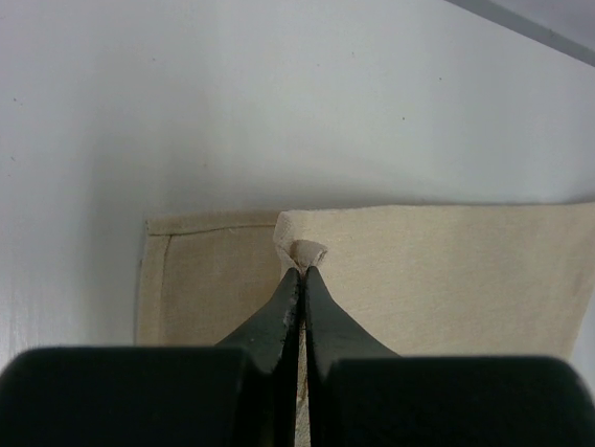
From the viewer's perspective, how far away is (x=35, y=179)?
0.607 ft

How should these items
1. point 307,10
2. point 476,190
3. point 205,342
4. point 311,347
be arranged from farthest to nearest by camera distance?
point 476,190 > point 307,10 > point 205,342 > point 311,347

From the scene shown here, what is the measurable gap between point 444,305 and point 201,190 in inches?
7.88

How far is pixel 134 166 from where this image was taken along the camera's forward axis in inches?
8.14

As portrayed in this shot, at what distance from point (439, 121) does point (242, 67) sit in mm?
167

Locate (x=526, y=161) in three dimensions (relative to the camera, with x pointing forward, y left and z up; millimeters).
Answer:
(379, -215, 58)

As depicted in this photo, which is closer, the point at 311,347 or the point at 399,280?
the point at 311,347

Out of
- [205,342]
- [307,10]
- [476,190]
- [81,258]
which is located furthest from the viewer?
[476,190]

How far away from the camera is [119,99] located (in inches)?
8.12

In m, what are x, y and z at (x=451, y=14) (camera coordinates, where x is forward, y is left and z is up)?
(0.340, -0.130, 0.177)

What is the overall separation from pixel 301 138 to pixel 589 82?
398 millimetres

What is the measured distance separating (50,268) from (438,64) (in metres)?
0.306

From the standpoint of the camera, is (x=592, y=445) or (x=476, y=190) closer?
(x=592, y=445)

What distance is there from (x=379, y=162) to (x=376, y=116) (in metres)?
0.033

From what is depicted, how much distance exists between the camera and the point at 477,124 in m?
0.347

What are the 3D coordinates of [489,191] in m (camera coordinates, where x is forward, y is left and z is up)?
(0.347, -0.165, 0.028)

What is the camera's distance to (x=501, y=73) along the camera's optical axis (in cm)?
37.1

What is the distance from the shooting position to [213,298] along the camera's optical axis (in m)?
0.220

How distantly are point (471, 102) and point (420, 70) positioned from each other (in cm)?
6.1

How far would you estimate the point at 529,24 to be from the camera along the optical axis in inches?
15.27

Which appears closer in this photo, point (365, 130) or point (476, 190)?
point (365, 130)

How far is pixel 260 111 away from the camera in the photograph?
0.245m

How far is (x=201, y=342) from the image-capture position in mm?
216
